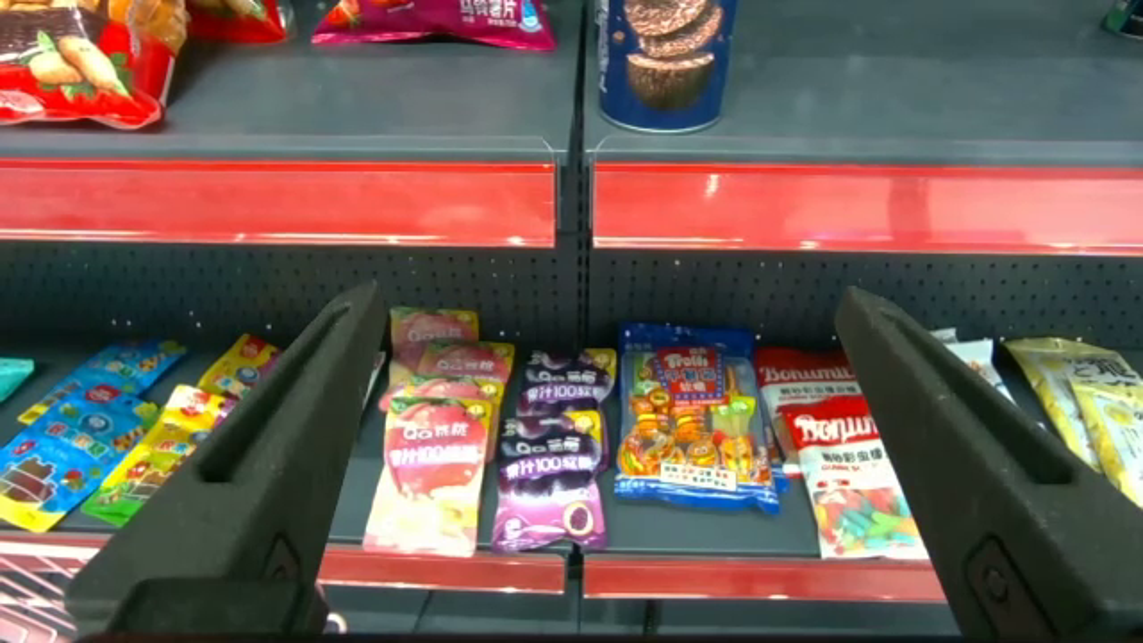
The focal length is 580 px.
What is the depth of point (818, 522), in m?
0.569
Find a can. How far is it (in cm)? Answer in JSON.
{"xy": [665, 36], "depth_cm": 26.3}
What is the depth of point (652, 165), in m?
0.270
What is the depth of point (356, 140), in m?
0.281
